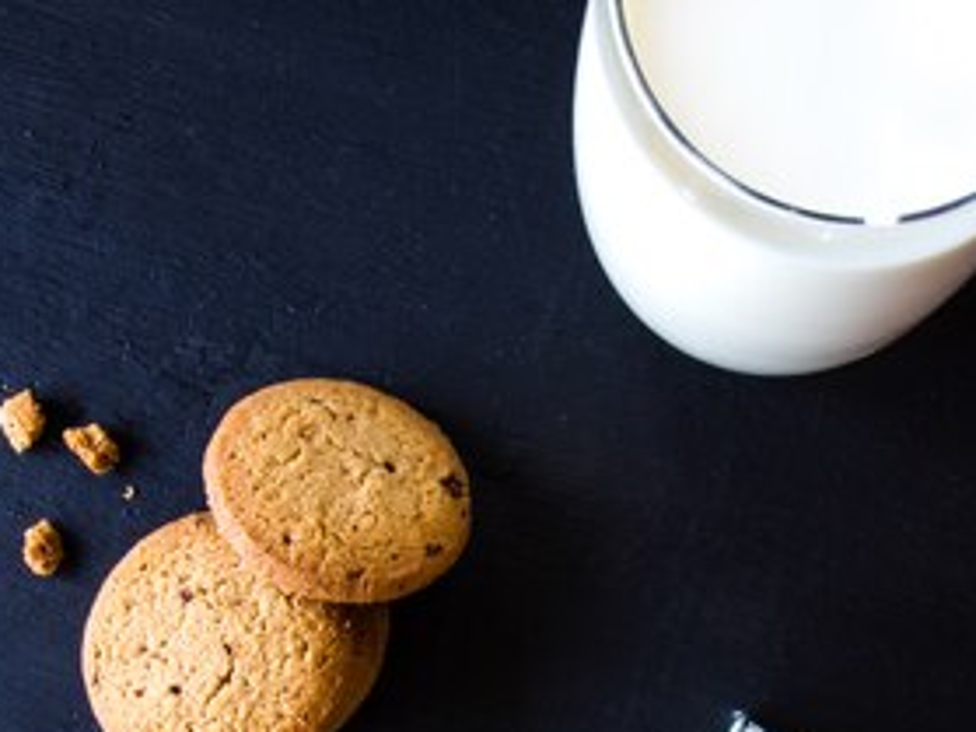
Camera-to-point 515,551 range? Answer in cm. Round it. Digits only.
66
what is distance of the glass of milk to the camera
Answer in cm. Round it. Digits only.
56
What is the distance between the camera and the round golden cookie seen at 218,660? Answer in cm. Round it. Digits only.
63
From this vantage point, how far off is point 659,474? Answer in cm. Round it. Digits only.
66
